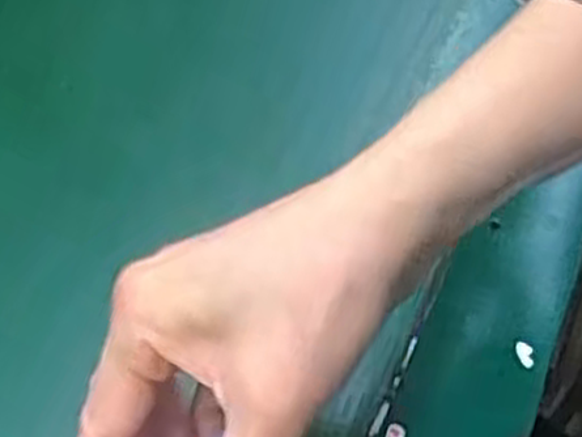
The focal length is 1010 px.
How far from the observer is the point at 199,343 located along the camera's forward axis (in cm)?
28.5

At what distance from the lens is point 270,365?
269 mm

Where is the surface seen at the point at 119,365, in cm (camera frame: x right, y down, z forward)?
(-4.9, 4.2, 29.5)

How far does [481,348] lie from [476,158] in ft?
0.464

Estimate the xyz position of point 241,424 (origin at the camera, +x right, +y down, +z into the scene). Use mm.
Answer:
(-13, 55, 275)

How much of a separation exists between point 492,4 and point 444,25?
0.090 feet

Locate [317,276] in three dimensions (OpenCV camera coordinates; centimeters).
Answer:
(0.7, 1.5, 27.0)

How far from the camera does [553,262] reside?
1.333ft

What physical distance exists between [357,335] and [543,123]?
76 millimetres

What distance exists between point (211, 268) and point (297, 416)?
46 mm

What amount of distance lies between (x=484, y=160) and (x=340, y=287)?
0.051 metres

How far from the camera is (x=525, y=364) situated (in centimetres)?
38.6

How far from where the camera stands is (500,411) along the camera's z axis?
37.7 centimetres

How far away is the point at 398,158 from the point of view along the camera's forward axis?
27.8 centimetres

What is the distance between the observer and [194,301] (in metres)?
0.280

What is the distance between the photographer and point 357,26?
52.2 cm

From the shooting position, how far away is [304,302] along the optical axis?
0.882 feet
